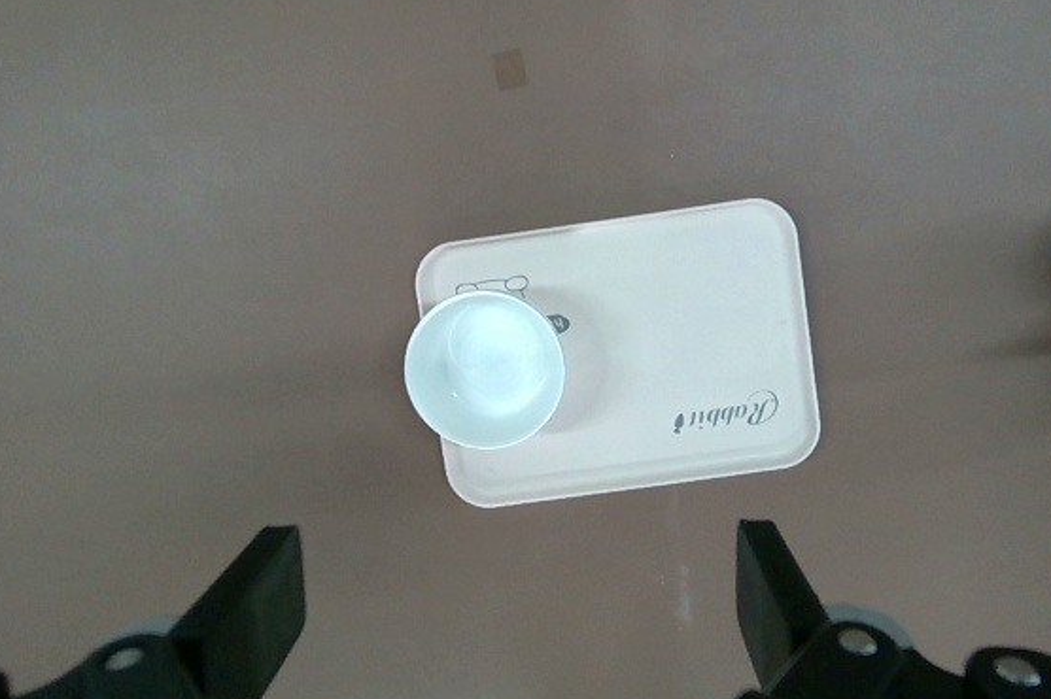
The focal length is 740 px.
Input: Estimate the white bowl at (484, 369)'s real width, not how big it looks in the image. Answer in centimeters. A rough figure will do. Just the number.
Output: 12
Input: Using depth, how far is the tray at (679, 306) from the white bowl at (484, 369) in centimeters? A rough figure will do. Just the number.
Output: 16
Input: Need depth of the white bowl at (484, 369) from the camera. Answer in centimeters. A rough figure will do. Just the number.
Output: 58
